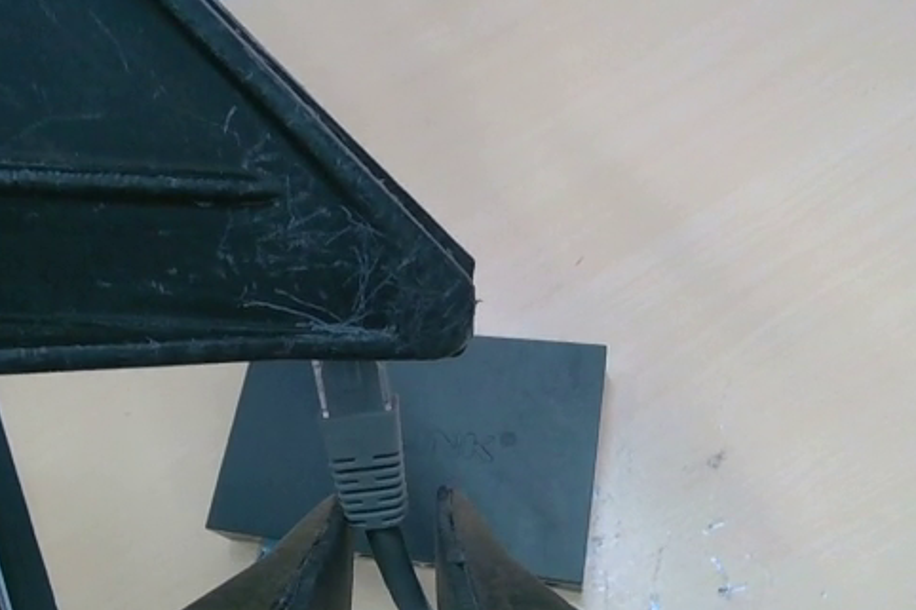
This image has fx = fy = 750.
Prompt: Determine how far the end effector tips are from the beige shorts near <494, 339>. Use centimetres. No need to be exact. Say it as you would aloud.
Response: Beige shorts not found

Prompt: Where in the image can you see the small grey plug?
Response: <362, 436>

Prompt: Please report the left/right offset of the flat black rectangular switch near <502, 426> from the gripper. Use centimetres. No need to be exact. Say it as you would aloud.
Response: Right four centimetres

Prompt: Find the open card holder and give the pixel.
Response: Open card holder not found

